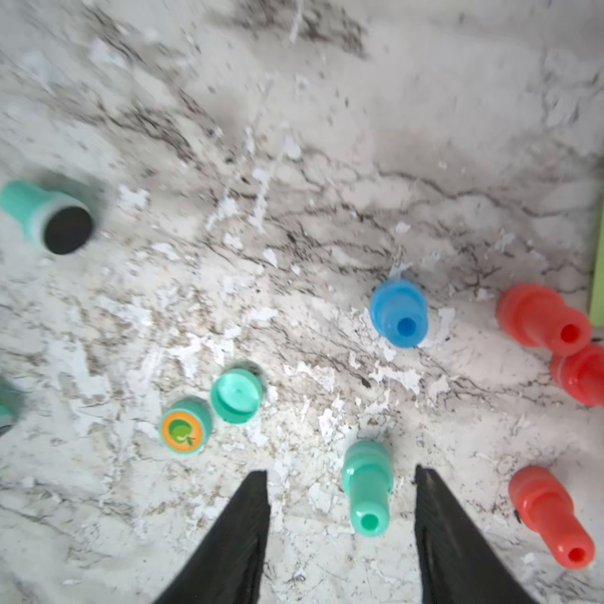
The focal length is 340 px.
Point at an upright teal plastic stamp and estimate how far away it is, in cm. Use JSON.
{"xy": [366, 486], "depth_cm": 15.8}
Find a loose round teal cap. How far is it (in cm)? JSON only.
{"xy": [236, 395], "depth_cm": 17.9}
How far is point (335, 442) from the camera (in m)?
0.18
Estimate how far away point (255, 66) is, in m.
0.15
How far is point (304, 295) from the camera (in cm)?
17.0
